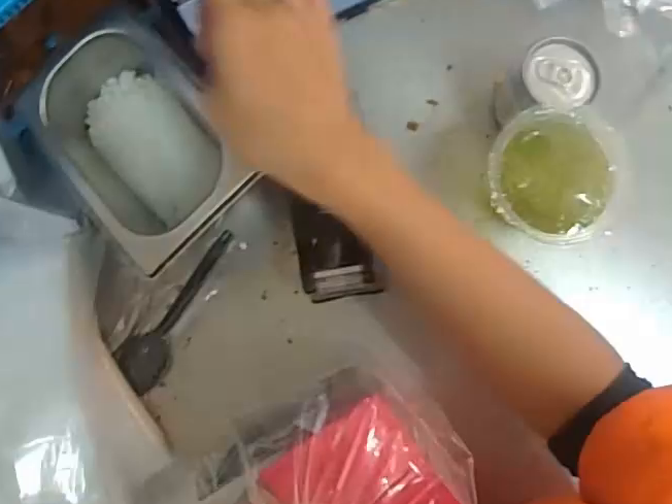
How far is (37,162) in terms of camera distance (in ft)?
1.520

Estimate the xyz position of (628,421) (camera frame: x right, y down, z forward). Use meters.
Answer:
(0.145, 0.086, 0.288)

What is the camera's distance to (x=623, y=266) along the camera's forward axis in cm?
46.7

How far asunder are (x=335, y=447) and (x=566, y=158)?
22.4 centimetres

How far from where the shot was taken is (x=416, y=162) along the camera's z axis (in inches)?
19.24

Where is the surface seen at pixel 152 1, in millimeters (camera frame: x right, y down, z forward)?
(-132, -171, 404)

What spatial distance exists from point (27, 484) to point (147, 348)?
5.87 inches

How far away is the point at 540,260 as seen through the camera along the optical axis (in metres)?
0.473

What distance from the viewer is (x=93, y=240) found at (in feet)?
1.424

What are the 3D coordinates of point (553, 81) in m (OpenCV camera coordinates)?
(0.140, -0.114, 0.390)

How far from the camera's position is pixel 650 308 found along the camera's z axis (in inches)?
18.17

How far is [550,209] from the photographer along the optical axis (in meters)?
0.380

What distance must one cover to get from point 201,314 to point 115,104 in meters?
0.178

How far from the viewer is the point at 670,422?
0.268 metres

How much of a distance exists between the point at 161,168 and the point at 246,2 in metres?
0.185

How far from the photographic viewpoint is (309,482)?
0.327 m
